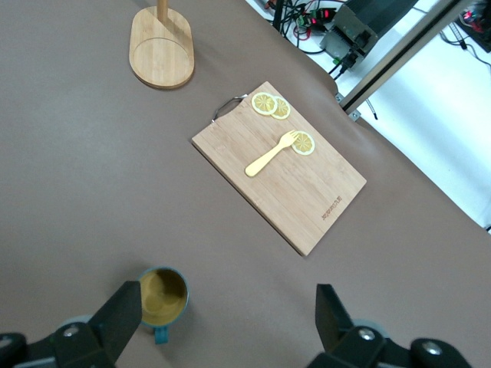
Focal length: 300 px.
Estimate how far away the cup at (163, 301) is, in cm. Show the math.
Real size ≈ 10.5 cm
Edges: (161, 267), (167, 341)
Apparent size = √((167 - 161)² + (341 - 267)²) = 74 px
Distance from the camera = focal length × real size / apparent size = 300 × 10.5 / 74 = 42.6 cm
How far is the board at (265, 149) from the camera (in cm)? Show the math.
Real size ≈ 34.9 cm
Edges: (222, 106), (336, 220)
Apparent size = √((336 - 222)² + (220 - 106)²) = 161 px
Distance from the camera = focal length × real size / apparent size = 300 × 34.9 / 161 = 65.0 cm
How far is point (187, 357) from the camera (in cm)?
49.4
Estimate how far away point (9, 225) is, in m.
0.485
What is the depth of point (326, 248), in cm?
62.0
